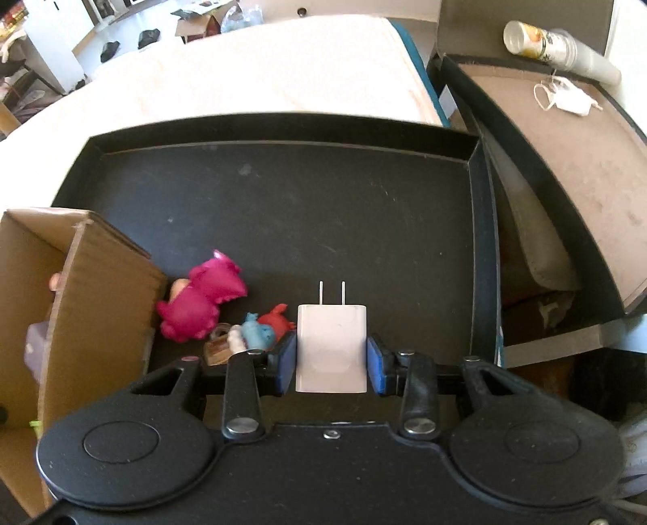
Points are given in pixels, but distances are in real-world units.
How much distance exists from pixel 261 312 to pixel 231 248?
5.6cm

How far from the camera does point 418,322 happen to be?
0.638 ft

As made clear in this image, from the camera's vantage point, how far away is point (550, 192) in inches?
8.85

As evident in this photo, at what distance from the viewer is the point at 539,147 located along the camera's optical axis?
0.27 metres

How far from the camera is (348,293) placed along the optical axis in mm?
202

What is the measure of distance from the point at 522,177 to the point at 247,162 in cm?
27.2

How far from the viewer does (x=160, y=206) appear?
233 millimetres

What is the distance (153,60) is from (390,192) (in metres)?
0.44

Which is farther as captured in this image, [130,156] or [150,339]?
[130,156]

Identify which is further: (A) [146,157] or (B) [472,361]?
(A) [146,157]

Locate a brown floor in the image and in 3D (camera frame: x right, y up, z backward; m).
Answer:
[566,162], at (0.289, 0.132, -0.267)

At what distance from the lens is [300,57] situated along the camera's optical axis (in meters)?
0.29

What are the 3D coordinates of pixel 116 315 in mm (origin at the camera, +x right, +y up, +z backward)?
(-124, -26, -139)

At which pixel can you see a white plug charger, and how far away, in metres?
(332, 347), 0.125 metres

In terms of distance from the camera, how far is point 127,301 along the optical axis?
0.15m

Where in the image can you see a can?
(538,40)

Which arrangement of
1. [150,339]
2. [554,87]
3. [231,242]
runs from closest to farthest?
[150,339] → [231,242] → [554,87]

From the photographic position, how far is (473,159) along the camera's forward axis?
0.739 feet

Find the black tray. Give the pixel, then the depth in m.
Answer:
(283, 202), 0.227 m

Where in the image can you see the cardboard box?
(81, 291)

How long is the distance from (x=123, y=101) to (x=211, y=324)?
37.4 centimetres

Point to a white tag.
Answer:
(570, 99)

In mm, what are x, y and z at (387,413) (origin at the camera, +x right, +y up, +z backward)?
(36, -93, -175)
